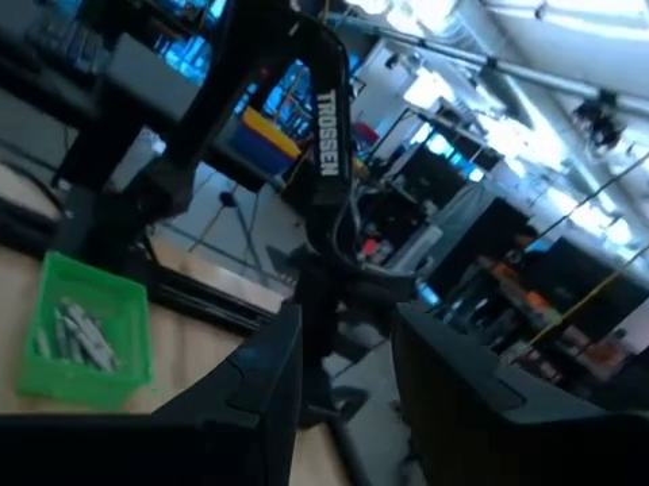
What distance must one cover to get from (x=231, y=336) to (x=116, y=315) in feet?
0.646

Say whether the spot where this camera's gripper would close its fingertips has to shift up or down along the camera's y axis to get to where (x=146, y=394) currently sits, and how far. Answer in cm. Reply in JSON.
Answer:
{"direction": "down", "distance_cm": 14.7}

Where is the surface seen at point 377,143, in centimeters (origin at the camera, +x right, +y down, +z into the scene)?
(62.4, -117.5, 521.6)

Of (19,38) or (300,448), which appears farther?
(19,38)

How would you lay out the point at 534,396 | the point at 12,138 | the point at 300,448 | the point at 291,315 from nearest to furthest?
the point at 534,396 < the point at 291,315 < the point at 300,448 < the point at 12,138

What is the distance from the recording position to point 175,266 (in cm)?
70.1

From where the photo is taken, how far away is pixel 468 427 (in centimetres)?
6.8

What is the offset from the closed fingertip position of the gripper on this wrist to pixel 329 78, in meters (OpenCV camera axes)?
(-0.002, -0.192, 0.353)

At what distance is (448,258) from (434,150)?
1.259m

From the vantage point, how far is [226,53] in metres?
0.472

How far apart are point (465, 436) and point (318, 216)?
42.6 cm

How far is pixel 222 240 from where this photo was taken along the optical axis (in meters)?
3.062

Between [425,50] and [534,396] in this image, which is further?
[425,50]

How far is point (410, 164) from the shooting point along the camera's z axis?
16.582ft

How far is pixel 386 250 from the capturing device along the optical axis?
5014mm

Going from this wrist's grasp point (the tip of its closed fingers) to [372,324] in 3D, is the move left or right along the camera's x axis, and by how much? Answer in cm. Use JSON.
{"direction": "right", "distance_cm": 5.1}

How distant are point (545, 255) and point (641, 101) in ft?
3.867

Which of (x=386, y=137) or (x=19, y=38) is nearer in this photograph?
(x=19, y=38)

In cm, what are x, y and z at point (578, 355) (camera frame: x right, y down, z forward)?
(178.6, 79.7, 314.1)

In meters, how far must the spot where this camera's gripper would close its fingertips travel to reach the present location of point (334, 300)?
0.414

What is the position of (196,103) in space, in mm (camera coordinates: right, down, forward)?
(-148, -162, 500)

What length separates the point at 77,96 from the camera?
2.762 ft

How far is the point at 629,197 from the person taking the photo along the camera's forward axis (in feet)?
14.998

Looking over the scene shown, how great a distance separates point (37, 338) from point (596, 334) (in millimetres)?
3219

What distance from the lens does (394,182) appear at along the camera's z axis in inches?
198.22

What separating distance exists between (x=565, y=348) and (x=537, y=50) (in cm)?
301.9

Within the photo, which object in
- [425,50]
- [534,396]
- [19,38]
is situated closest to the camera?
[534,396]
